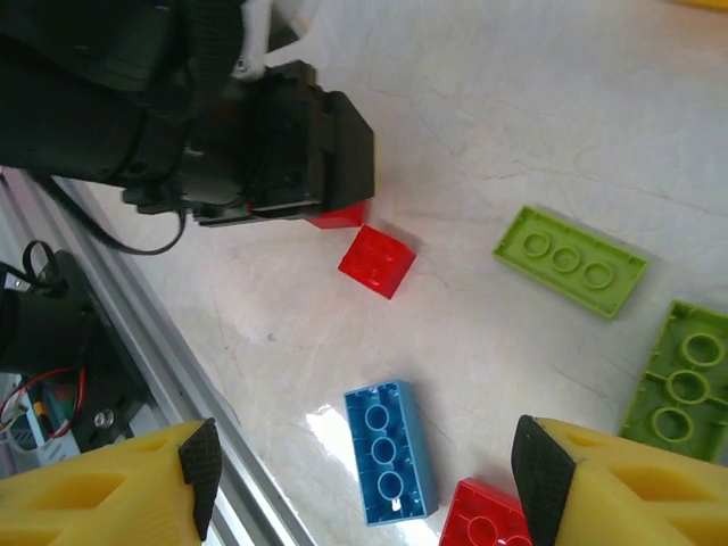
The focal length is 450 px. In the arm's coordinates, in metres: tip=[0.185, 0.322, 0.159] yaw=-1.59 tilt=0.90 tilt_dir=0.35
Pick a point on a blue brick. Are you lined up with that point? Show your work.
Blue brick: pixel (390, 449)
Spot straight below the gripper: (489, 441)
Error right in the image: about -0.047 m
Error up in the image: about -0.004 m
Image right, in the arm's axes = (cos(yaw), sin(yaw)) = (cos(-1.59), sin(-1.59)) = (-0.019, -1.000)
Image up, in the arm's axes = (-sin(yaw), cos(yaw)) = (1.000, -0.019)
Move = error right * image right + error up * image up = -0.047 * (-0.019, -1.000) + (-0.004) * (1.000, -0.019) = (-0.003, 0.047) m
Target = tip + move = (0.185, 0.322) + (-0.003, 0.047) = (0.182, 0.369) m
Distance to move = sqrt((-0.003)^2 + 0.047^2) = 0.047 m
Lined up (within 0.02 m)? 0.047 >= 0.02, so no
